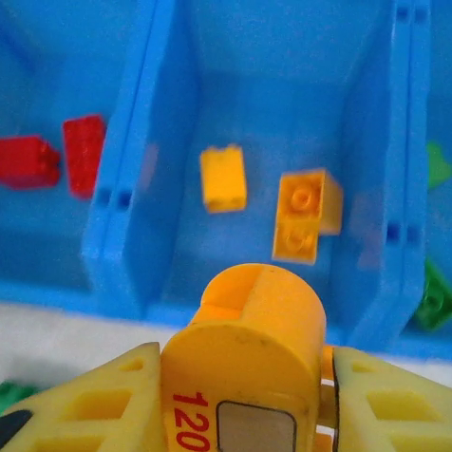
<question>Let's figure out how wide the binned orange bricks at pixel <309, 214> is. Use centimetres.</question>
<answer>That'd be about 4.6 cm.</answer>
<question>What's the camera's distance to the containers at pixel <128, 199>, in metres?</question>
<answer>Depth: 0.197 m.</answer>
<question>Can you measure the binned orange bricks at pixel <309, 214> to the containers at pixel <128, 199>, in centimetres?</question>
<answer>About 12.6 cm.</answer>
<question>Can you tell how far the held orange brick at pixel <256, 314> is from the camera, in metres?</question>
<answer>Looks like 0.076 m.</answer>
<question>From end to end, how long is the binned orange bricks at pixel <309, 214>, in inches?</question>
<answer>Somewhere around 2.7 in.</answer>
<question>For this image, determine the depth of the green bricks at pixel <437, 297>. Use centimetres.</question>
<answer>27.0 cm from the camera.</answer>
